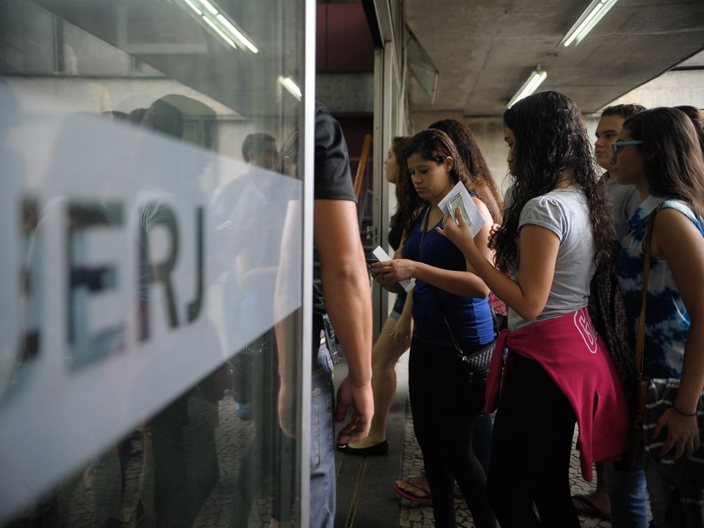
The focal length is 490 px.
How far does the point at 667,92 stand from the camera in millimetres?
11966

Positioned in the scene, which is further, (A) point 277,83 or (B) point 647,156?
(B) point 647,156

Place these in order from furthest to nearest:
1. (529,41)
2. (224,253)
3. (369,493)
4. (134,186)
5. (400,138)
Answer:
(529,41) → (400,138) → (369,493) → (224,253) → (134,186)

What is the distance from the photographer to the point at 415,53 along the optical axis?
26.7ft

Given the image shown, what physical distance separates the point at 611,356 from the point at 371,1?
308 centimetres

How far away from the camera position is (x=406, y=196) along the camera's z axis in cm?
246

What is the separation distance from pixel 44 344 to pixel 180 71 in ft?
1.03

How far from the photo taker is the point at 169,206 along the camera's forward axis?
46cm

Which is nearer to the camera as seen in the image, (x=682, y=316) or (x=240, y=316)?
(x=240, y=316)

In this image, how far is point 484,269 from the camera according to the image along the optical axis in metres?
1.41

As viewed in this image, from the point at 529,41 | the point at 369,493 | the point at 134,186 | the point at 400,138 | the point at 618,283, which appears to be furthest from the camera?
the point at 529,41

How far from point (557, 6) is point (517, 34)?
95 cm

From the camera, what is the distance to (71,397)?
33 centimetres

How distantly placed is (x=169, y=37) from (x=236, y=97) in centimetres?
19

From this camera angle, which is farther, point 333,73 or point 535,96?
point 333,73

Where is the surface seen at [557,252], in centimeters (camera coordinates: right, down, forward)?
(55, -3, 132)

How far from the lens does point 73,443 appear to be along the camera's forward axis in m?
0.33

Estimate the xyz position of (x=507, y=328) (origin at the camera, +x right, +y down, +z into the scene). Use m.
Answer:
(0.46, 0.19, 1.48)

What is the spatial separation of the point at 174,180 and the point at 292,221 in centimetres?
47

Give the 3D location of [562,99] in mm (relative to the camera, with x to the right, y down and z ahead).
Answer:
(619, -484, 1462)

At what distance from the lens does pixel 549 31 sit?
724 cm

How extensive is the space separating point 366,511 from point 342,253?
5.18 ft

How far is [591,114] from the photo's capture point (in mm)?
12213
